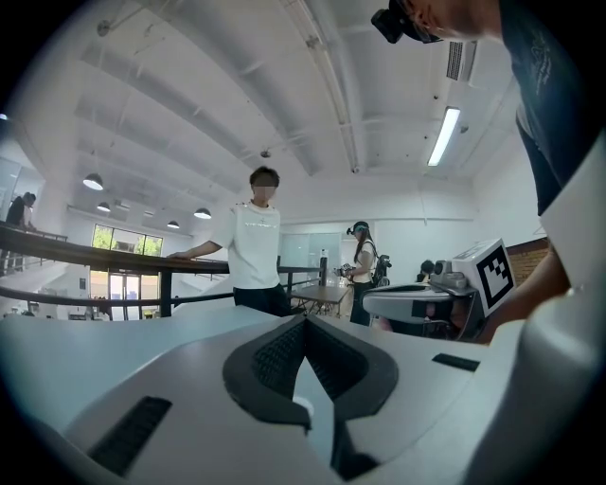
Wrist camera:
The distance of the surface at (x=276, y=180) from the surface at (x=217, y=264) is about 0.77 m.
The surface at (x=425, y=205) is farther from the camera than the surface at (x=217, y=264) by 1.61 m.
The surface at (x=406, y=243) lies at roughly 2.60 m from the camera.
The distance from the camera to the surface at (x=276, y=180) is 1.08 m.
The camera is separated from the surface at (x=216, y=298) by 0.87 m.
The surface at (x=385, y=262) is at a depth of 1.48 m.
From the viewpoint of this photo, the surface at (x=284, y=223) is 3.82 m away.
